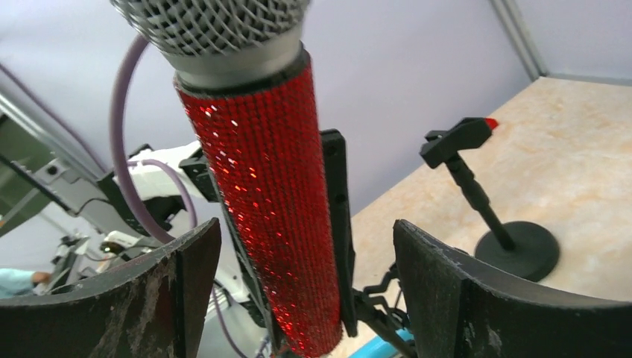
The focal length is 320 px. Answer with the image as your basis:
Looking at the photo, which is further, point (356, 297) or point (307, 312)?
point (356, 297)

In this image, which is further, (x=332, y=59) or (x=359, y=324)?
(x=332, y=59)

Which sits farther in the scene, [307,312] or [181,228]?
[181,228]

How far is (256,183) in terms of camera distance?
0.329ft

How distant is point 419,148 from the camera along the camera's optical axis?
85.3 centimetres

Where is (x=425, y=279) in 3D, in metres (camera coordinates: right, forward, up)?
(0.036, 0.105, -0.032)

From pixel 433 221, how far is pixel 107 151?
787mm

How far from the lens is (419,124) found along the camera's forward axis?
82.9 cm

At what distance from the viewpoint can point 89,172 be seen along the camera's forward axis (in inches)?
31.66

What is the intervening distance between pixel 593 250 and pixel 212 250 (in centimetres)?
47.4

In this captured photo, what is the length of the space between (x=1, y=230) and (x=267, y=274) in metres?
3.903

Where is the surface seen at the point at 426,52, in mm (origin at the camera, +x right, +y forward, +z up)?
(263, 765, 307)

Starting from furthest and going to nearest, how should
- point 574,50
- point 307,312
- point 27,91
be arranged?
point 27,91
point 574,50
point 307,312

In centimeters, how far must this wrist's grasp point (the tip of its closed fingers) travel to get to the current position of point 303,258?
2.3

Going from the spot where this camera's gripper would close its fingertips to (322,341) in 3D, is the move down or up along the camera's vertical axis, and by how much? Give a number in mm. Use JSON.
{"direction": "down", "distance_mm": 68}

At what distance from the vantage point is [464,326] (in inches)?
3.09

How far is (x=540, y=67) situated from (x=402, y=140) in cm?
36.5

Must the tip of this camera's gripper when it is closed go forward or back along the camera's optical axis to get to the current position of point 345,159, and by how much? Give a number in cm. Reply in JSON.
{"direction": "forward", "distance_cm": 6.2}

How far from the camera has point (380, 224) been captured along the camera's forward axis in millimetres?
749

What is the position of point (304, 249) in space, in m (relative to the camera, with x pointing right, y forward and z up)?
(-0.005, 0.125, -0.026)

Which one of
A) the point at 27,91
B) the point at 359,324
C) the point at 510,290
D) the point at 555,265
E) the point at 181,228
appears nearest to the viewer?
the point at 510,290

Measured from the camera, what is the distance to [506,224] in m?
0.498

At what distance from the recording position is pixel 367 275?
648 millimetres

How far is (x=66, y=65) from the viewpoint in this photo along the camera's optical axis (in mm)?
720

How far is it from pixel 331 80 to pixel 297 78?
28.49 inches

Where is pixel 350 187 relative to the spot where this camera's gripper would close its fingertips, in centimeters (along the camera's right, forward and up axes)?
(9.8, 73.6, 0.3)

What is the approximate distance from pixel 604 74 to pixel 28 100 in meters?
1.234
